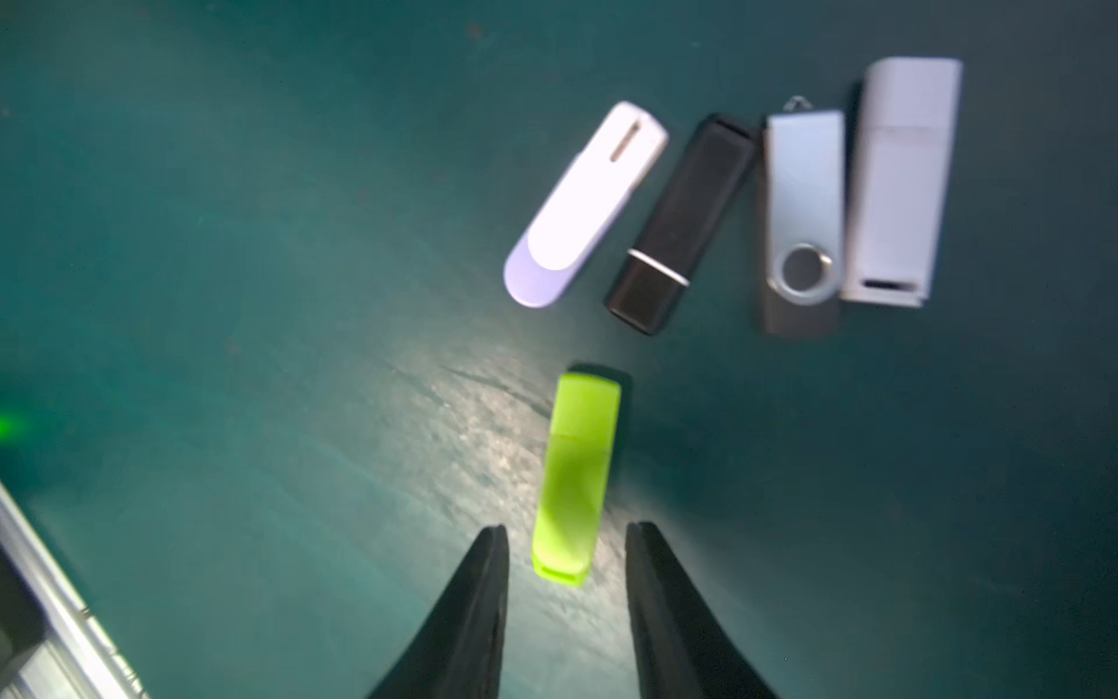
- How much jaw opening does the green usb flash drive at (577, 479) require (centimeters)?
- Approximately 1.9 centimeters.
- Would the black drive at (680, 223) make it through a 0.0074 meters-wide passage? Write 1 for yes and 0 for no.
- 0
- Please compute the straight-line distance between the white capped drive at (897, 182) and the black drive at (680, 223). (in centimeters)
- Approximately 5.4 centimeters.
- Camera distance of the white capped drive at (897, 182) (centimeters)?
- Approximately 10.0 centimeters.
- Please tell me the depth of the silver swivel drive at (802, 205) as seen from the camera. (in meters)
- Approximately 0.102 meters.
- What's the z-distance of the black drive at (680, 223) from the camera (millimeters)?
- Approximately 109 millimeters.
